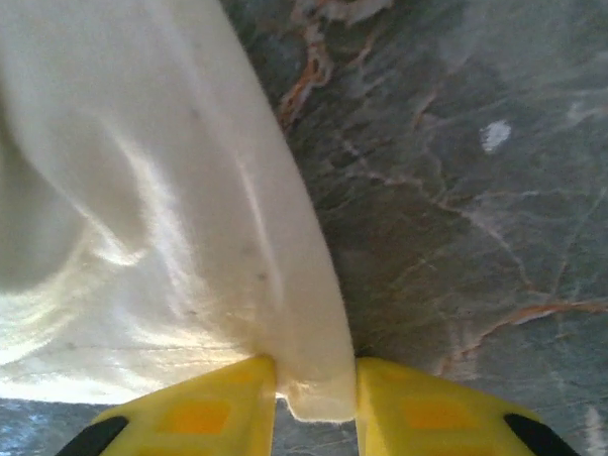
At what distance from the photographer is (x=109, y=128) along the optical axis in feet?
0.199

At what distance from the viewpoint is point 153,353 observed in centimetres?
9.2

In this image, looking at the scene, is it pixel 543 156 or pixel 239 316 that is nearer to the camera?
pixel 543 156

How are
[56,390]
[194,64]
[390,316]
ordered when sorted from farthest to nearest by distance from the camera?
[56,390], [390,316], [194,64]

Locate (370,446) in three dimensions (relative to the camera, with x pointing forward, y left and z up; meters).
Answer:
(0.067, -0.011, -0.037)

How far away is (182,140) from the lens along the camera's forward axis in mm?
61

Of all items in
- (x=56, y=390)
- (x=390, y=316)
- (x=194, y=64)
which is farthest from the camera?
(x=56, y=390)

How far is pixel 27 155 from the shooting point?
6.5cm

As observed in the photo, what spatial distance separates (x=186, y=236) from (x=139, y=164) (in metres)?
0.015

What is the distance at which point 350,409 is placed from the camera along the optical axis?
9.1 cm

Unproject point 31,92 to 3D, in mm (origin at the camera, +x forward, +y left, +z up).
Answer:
(58, 40, 20)

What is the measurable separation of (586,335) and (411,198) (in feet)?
0.160

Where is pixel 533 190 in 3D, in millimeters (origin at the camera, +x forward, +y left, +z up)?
(61, -36, 6)

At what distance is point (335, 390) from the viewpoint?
0.090m

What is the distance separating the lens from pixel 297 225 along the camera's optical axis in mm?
69

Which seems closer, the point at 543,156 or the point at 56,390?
the point at 543,156

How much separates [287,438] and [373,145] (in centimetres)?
8.9

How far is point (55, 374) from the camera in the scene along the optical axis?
0.328ft

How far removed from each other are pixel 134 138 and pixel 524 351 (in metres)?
0.085

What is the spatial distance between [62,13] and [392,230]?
58 mm

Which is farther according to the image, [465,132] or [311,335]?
[311,335]

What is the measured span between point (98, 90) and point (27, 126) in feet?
0.047

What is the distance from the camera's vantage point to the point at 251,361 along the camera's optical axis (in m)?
0.085
